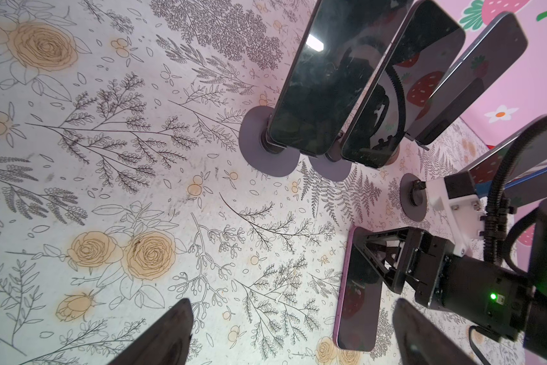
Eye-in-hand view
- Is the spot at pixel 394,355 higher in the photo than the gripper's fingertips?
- Nope.
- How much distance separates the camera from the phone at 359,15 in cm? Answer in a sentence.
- The distance between the lens and the phone at 359,15 is 16.0 centimeters.
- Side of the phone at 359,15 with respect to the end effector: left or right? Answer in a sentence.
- The phone at 359,15 lies to the gripper's right.
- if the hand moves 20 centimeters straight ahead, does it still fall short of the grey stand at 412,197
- yep
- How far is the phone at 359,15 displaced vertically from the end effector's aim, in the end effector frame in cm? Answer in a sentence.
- Measured in the wrist cam image, the phone at 359,15's vertical distance from the end effector's aim line is 12.3 centimeters up.
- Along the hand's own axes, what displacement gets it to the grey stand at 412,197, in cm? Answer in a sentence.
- Measured from the fingertips in the end effector's frame, the grey stand at 412,197 lies 22.0 centimeters to the right, 10.3 centimeters down and 27.8 centimeters forward.
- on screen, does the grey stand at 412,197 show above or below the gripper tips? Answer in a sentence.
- In the frame, the grey stand at 412,197 is above the gripper tips.
